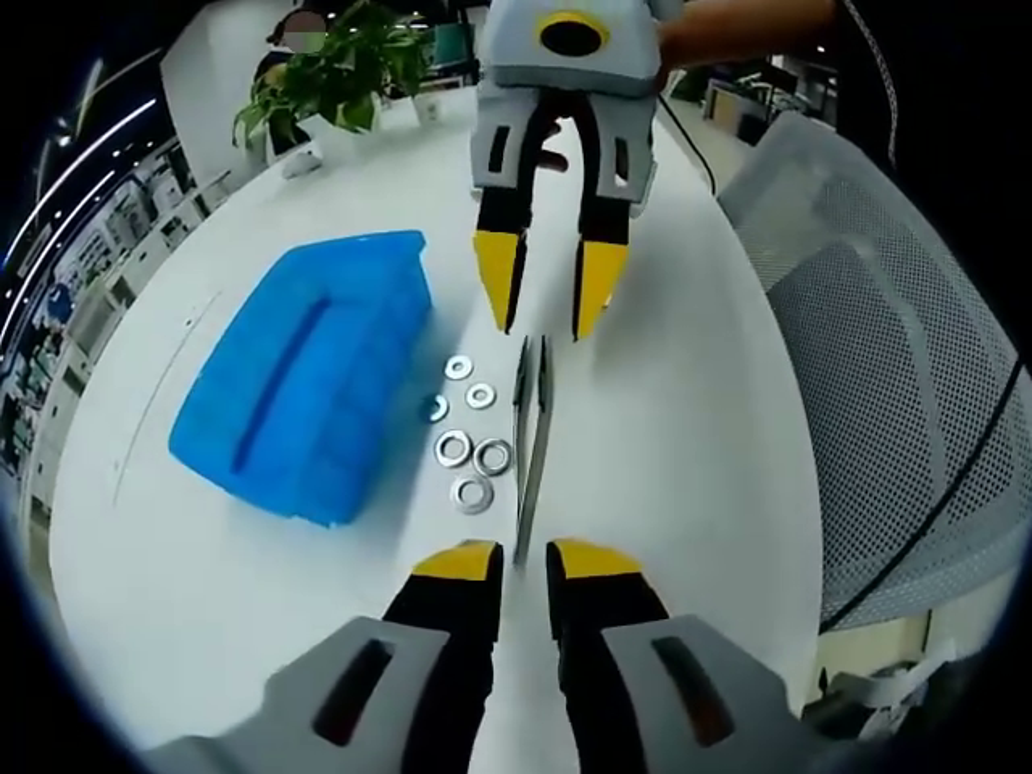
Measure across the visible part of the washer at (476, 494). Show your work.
Physical size: about 1.9 cm
Edges: (450, 494), (492, 494)
Size in the image = 492 - 450 = 42 px
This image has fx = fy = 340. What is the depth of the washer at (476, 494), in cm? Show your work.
Distance = focal length * physical size / size in the image = 340 * 1.9 / 42 = 15.4 cm
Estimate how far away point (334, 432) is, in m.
0.12
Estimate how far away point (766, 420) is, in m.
0.16
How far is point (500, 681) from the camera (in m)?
0.10
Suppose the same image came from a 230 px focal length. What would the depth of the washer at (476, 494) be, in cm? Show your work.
Distance = focal length * physical size / size in the image = 230 * 1.9 / 42 = 10.4 cm
